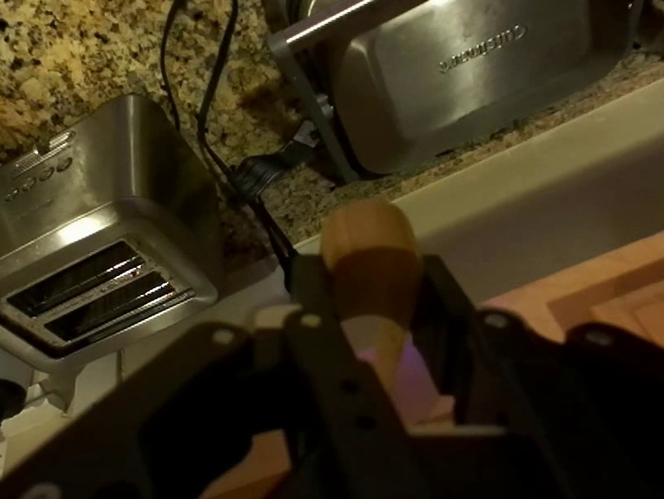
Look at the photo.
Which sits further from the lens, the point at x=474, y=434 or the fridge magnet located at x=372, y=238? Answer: The fridge magnet located at x=372, y=238 is further away.
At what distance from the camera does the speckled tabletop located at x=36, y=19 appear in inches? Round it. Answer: 23 inches, roughly.
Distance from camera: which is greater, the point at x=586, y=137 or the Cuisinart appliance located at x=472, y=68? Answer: The point at x=586, y=137, by depth.
